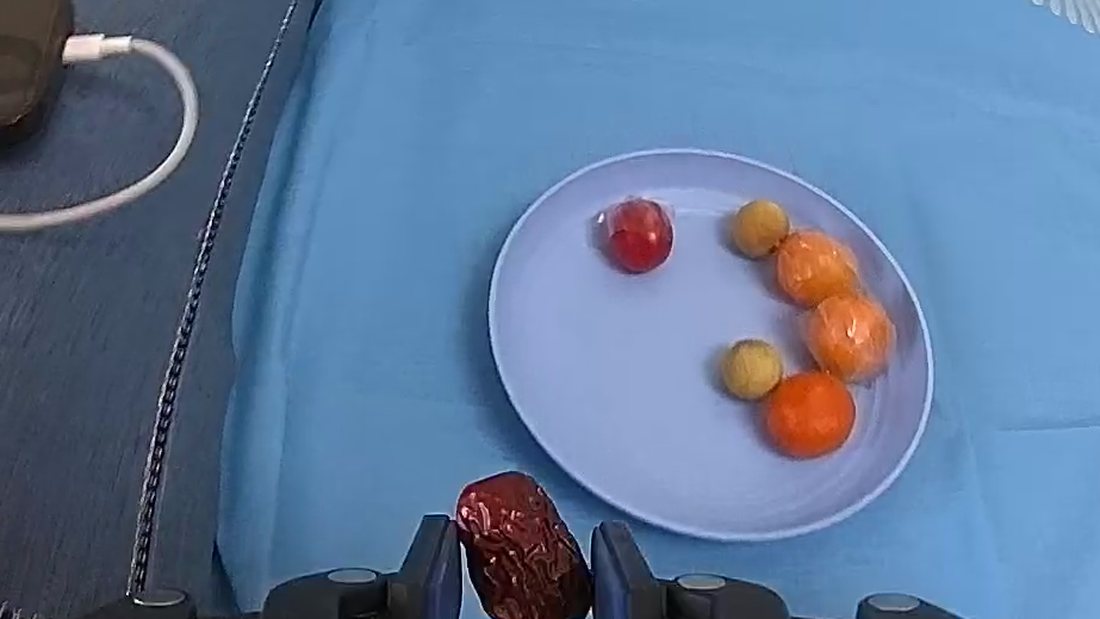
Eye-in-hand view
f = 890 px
(1) Suppose the image is cut down the middle and the two halves trade places. Would the bare orange at (809, 412) then sit in the right-hand half?
Solution: no
(2) If a grayscale depth render shows close things white and distant things black, which would be whiter, the red fruit at (636, 233) or the wrinkled dark red date?
Solution: the wrinkled dark red date
(3) If the red fruit at (636, 233) and the wrinkled dark red date swapped places, would the red fruit at (636, 233) end up closer to the camera than it is now?
Solution: yes
